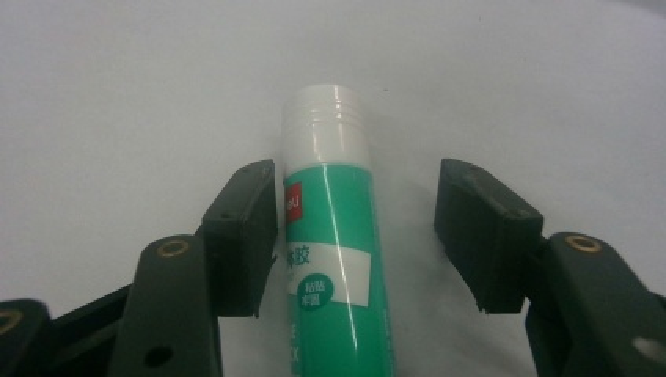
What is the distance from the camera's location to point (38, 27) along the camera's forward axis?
14.1cm

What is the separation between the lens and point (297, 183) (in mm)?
89

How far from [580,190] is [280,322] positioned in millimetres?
104

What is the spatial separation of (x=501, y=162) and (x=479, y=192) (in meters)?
0.048

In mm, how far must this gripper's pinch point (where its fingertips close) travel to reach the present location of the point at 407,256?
21

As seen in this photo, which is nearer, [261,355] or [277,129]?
[261,355]

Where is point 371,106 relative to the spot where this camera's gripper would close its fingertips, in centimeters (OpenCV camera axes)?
(0.5, -3.8, 1.1)

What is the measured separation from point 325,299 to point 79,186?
95 millimetres

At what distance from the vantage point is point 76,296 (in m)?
0.101

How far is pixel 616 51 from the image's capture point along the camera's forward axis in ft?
0.430

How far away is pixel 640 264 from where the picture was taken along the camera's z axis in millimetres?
101

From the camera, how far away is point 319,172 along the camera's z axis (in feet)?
0.291

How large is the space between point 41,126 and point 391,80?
0.129 metres

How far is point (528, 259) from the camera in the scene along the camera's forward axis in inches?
2.72

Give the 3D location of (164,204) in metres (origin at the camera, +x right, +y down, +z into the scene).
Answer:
(-0.055, 0.005, 0.111)

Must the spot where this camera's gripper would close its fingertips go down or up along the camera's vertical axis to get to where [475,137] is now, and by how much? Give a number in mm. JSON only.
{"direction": "up", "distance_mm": 26}

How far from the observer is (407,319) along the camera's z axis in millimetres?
97

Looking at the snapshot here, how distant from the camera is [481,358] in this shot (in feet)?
0.305

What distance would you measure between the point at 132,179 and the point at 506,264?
0.373 ft

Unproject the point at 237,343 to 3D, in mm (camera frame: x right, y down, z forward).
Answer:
(-27, 45, 99)

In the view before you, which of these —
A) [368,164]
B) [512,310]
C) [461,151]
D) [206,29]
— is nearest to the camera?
[512,310]

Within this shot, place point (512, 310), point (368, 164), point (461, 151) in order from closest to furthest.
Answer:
point (512, 310) → point (368, 164) → point (461, 151)

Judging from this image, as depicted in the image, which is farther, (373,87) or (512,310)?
(373,87)

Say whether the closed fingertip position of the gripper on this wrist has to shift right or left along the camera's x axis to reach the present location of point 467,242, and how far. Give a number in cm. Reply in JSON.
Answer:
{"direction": "right", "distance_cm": 2.2}

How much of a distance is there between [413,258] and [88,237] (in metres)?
0.102

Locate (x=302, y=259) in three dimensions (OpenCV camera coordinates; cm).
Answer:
(-0.7, 1.7, 8.2)

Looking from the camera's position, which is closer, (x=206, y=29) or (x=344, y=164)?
(x=344, y=164)
